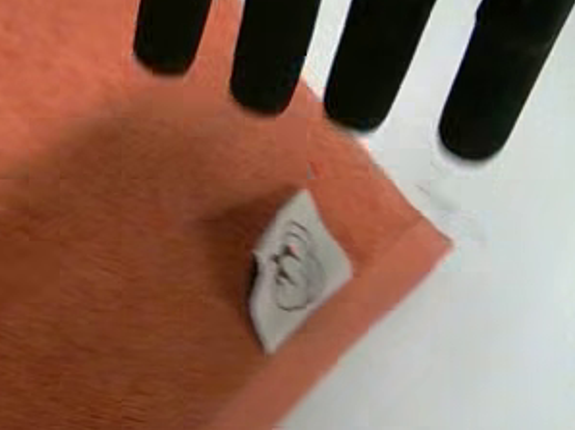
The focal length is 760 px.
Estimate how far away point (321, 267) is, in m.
0.249
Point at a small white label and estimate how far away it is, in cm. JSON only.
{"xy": [296, 265], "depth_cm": 24.3}
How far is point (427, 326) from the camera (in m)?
0.261
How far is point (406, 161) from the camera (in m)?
0.297
